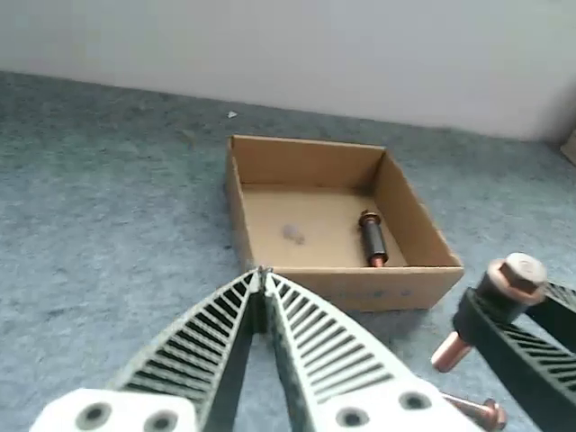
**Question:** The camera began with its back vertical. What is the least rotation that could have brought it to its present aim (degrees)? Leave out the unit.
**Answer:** 42

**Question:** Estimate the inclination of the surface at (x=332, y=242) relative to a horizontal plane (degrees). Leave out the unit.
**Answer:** 1

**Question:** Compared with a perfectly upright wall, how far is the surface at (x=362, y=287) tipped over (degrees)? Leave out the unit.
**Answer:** 2

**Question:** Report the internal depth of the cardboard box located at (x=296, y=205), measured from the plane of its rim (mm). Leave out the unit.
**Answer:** 51

